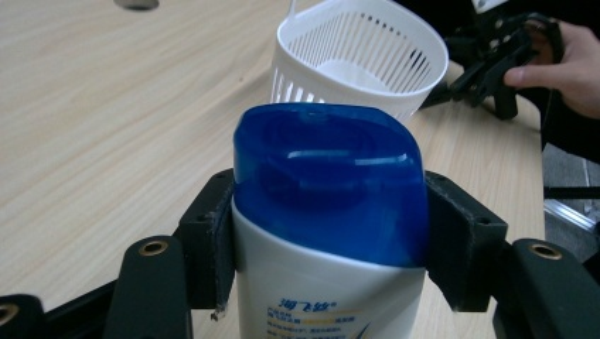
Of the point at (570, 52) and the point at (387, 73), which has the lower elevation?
The point at (387, 73)

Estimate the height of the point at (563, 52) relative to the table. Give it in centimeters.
Approx. 10.0 cm

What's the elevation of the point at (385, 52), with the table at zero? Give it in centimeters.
Approx. 5.9 cm

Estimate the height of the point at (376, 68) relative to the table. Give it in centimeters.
Approx. 4.0 cm

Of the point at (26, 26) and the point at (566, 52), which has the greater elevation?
The point at (566, 52)

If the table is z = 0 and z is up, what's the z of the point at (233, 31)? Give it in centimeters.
Approx. 0.0 cm

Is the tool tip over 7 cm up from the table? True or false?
True

